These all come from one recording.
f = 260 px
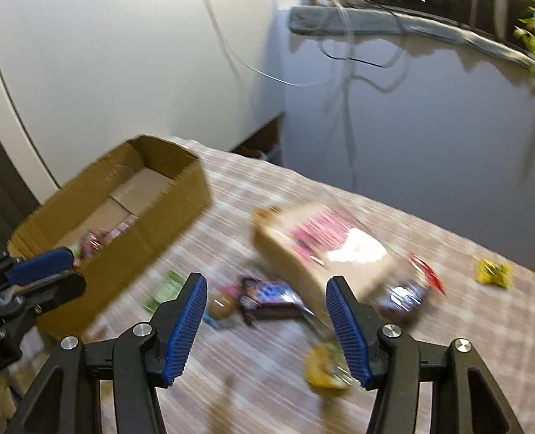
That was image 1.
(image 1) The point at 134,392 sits five centimetres from the camera.
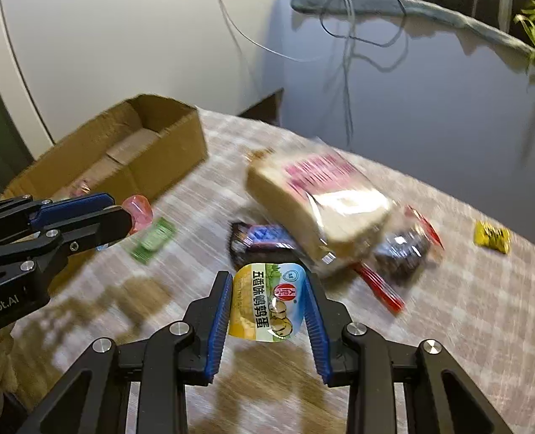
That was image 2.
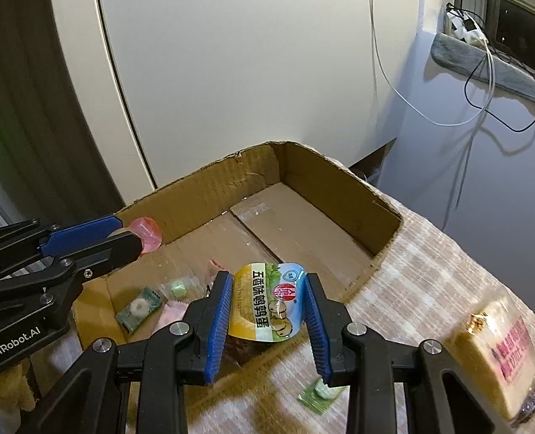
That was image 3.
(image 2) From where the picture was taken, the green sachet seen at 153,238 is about twenty-two centimetres away.
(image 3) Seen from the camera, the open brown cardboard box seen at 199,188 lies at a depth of twenty-five centimetres.
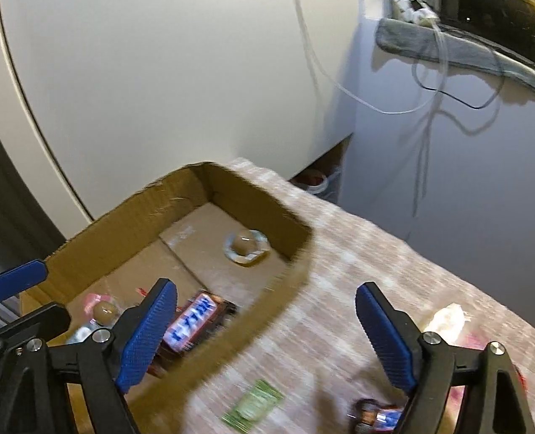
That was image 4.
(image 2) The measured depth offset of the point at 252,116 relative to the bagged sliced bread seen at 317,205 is sixty centimetres.
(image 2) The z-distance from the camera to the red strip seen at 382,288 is seventeen centimetres.
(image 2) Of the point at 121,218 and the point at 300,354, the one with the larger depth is the point at 300,354.
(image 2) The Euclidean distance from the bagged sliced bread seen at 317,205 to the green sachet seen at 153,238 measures fifteen centimetres.
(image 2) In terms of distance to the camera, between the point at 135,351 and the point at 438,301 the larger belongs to the point at 438,301.
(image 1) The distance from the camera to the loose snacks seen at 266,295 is twenty centimetres.
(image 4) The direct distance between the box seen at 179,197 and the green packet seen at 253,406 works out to twenty-two centimetres.
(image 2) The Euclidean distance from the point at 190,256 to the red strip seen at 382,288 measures fifteen centimetres.
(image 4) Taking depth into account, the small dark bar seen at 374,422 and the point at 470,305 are fifteen centimetres apart.
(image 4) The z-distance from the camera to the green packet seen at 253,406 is sixteen centimetres.
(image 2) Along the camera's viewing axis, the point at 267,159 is twenty centimetres out.
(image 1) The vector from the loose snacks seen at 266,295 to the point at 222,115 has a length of forty-seven centimetres.
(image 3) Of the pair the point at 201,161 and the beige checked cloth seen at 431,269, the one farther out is the point at 201,161.
